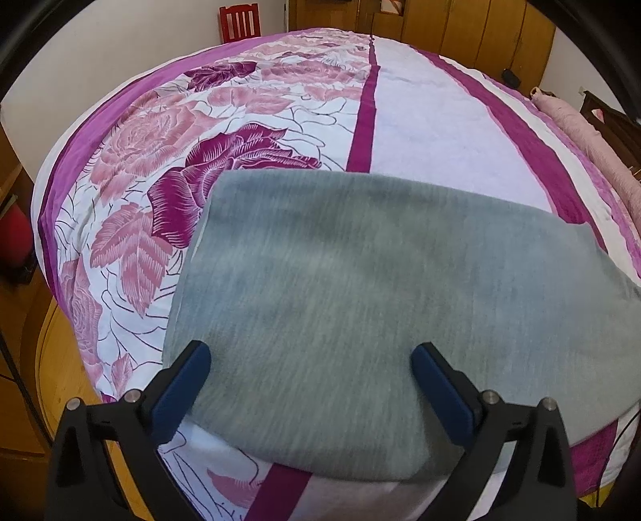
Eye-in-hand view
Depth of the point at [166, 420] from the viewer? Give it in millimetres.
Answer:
61
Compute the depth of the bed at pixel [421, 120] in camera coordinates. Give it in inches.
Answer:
7.7
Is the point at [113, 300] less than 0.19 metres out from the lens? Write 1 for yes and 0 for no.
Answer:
1
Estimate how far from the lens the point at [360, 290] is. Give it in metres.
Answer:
0.114
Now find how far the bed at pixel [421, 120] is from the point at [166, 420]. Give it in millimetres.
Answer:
294
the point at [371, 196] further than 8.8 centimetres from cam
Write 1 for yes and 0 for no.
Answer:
1
